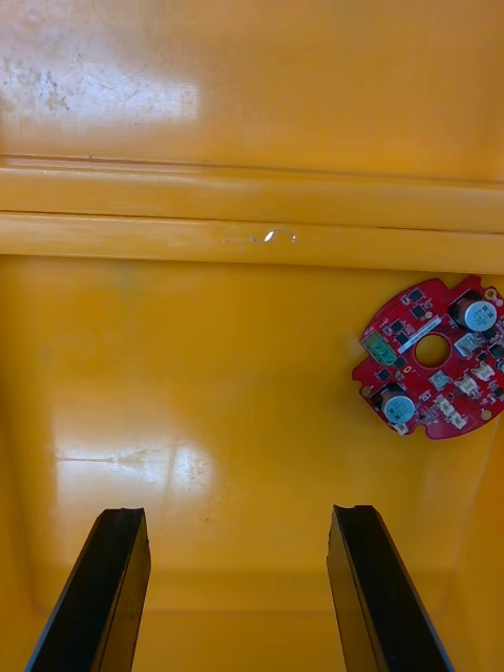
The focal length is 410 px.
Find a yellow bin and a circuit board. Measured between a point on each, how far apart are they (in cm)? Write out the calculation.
Yellow bin: pixel (193, 255), depth ≈ 15.0 cm
Circuit board: pixel (471, 385), depth ≈ 22.2 cm
Offset across the image ≈ 15.4 cm
Depth offset = 22.2 − 15.0 = 7.2 cm
Straight-line distance = √(offset across the image² + depth offset²) = √(15.4² + 7.2²) = 17.0 cm
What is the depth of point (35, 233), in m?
0.15
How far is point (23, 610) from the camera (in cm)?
28.4
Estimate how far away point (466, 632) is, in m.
0.28
